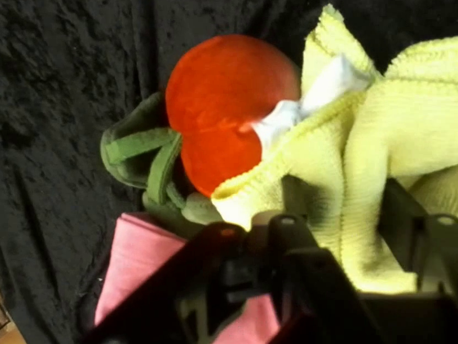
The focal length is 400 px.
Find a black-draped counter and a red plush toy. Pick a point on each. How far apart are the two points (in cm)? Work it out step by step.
Black-draped counter: pixel (21, 84), depth ≈ 34.0 cm
Red plush toy: pixel (229, 93), depth ≈ 16.1 cm
Difference in the image plane ≈ 19.3 cm
Depth difference = 34.0 - 16.1 = 17.9 cm
Straight-line distance = √(difference in the image plane² + depth difference²) = √(19.3² + 17.9²) = 26.3 cm
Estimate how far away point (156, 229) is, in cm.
19.5
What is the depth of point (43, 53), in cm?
30.9
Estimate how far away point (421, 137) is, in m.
0.137
